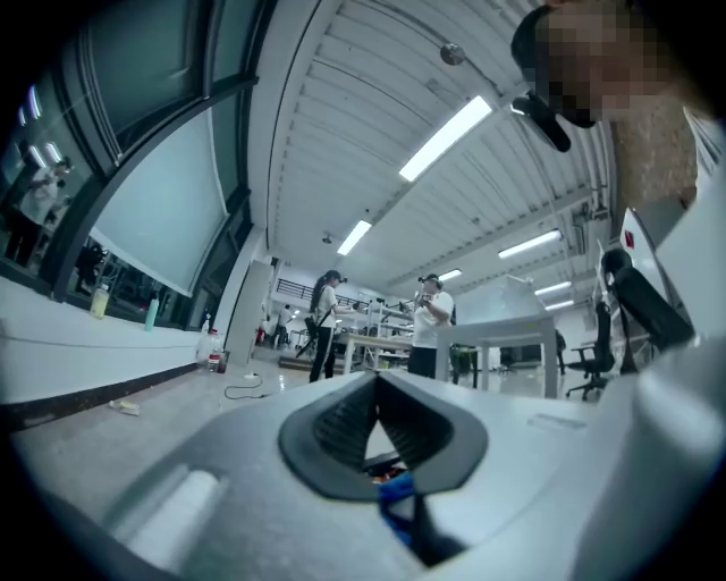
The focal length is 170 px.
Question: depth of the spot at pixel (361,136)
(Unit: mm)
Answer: I'd estimate 1621 mm.

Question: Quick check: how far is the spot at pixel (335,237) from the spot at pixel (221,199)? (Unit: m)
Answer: About 2.263 m apart.

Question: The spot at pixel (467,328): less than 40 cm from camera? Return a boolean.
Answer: False

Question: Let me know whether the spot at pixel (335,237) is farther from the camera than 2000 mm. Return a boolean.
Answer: True

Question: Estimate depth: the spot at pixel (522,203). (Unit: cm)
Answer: I'd estimate 201.6 cm.

